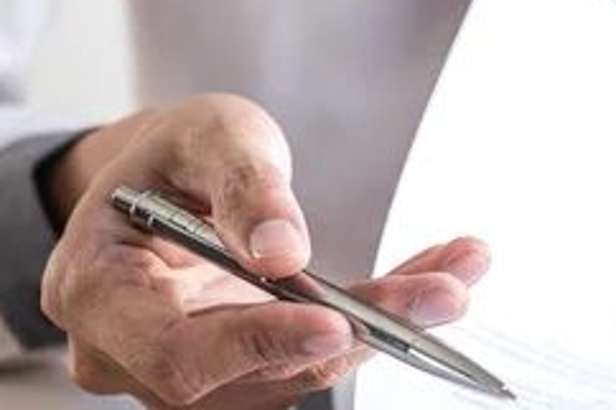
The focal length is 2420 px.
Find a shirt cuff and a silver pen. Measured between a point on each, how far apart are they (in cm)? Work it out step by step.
Shirt cuff: pixel (16, 233), depth ≈ 84.6 cm
Silver pen: pixel (311, 294), depth ≈ 66.1 cm
Offset in the image plane ≈ 12.2 cm
Depth offset = 84.6 − 66.1 = 18.5 cm
Straight-line distance = √(offset in the image plane² + depth offset²) = √(12.2² + 18.5²) = 22.2 cm
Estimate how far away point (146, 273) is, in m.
0.714
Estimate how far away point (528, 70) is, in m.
0.775
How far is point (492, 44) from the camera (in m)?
0.761
